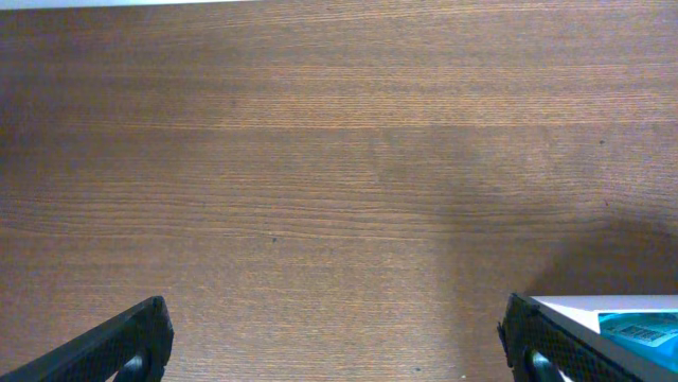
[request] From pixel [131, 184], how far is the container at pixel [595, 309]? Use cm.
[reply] approximately 38.7 cm
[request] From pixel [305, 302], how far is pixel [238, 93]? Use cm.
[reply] approximately 21.4 cm
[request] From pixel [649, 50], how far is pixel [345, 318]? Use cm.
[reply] approximately 38.2 cm
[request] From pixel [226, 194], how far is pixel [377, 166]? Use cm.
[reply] approximately 14.5 cm
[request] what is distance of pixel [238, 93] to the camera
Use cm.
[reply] approximately 34.8 cm
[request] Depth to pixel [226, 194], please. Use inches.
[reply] approximately 12.8 in
